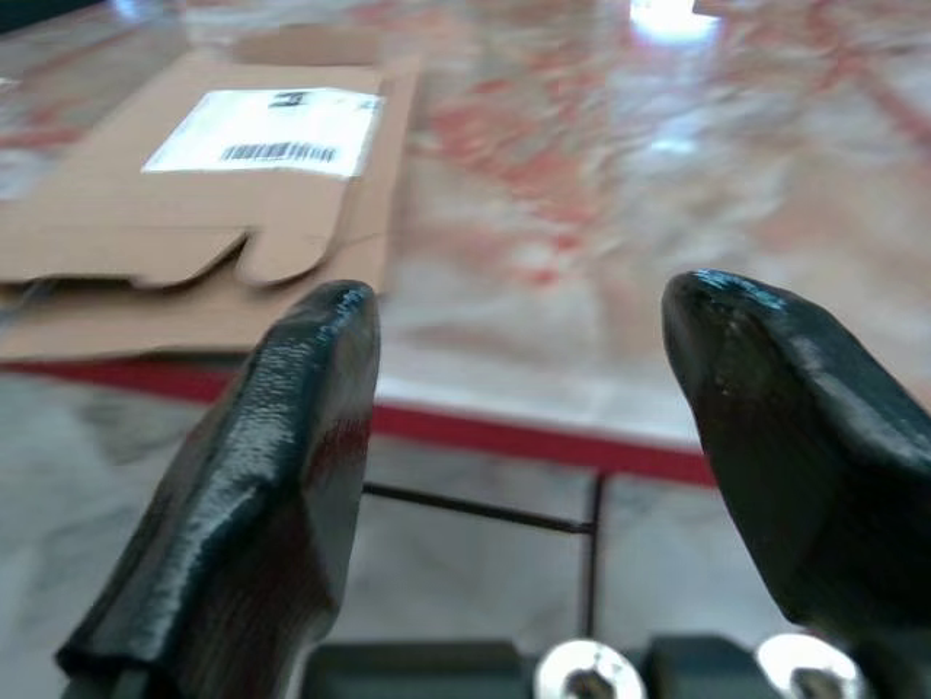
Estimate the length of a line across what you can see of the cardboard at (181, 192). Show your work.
Physical size ~ 15.7 cm
Endpoints: (28, 200), (397, 182)
Size in the image = sqrt((397 - 28)**2 + (200 - 182)**2) = 369 px
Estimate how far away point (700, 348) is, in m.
0.086
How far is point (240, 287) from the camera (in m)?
0.203
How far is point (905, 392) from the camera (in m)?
0.061
